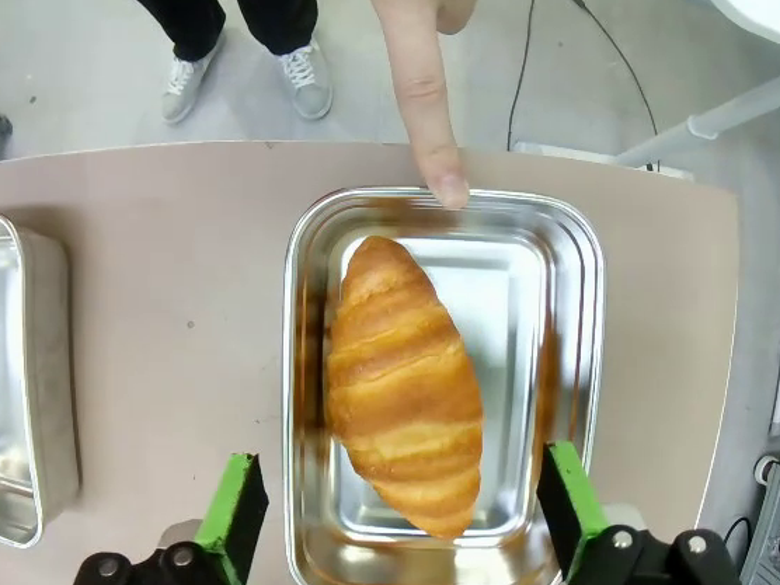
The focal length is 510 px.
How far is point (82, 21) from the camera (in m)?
1.100
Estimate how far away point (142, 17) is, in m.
1.092
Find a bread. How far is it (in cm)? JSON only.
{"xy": [401, 383], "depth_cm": 20.5}
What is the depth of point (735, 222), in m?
0.236
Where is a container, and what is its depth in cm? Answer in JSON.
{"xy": [309, 439], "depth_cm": 22.1}
